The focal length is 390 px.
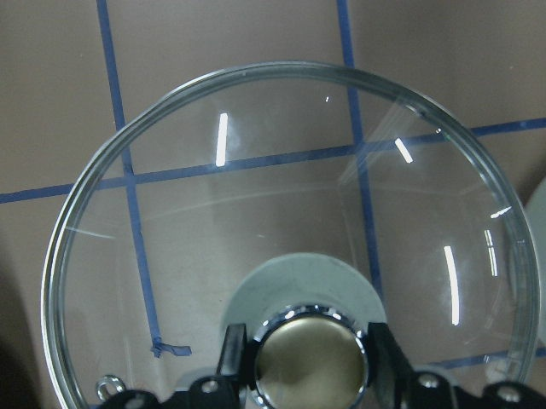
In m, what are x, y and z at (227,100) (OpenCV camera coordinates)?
(-0.050, -0.104, 0.398)

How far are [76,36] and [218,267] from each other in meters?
0.28

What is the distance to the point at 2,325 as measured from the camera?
1.371ft

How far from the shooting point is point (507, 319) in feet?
1.34

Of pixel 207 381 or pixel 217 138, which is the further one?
pixel 217 138

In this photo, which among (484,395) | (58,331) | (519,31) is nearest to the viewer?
(484,395)

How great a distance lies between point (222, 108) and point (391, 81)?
238mm

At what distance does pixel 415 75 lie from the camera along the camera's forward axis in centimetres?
39.3

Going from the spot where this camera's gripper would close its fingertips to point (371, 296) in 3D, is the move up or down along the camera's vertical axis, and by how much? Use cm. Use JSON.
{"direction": "up", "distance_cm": 2.0}

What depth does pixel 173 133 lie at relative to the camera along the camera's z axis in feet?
1.32

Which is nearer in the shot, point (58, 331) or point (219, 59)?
point (58, 331)

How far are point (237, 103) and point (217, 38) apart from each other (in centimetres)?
6.7

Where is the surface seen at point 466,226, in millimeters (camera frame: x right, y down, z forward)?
(193, 23, 402)

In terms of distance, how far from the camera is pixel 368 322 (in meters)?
0.15

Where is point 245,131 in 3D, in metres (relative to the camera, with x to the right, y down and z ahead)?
(-0.032, -0.073, 0.399)

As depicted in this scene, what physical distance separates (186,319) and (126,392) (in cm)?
32.2

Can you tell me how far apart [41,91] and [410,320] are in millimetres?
447

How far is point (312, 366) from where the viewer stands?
0.459 ft

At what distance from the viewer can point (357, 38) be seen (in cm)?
39.2

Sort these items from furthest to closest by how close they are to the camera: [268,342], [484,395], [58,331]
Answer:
[58,331] > [268,342] > [484,395]

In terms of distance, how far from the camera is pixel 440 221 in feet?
1.32

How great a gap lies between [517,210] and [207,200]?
0.28m

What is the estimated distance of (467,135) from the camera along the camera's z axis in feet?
0.64

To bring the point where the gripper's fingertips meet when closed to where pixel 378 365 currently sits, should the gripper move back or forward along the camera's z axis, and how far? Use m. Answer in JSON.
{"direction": "back", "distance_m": 0.019}

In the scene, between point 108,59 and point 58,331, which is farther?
point 108,59

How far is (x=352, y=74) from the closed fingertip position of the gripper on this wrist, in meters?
0.13

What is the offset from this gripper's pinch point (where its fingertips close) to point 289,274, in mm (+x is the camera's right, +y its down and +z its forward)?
(-7, -29, 1)
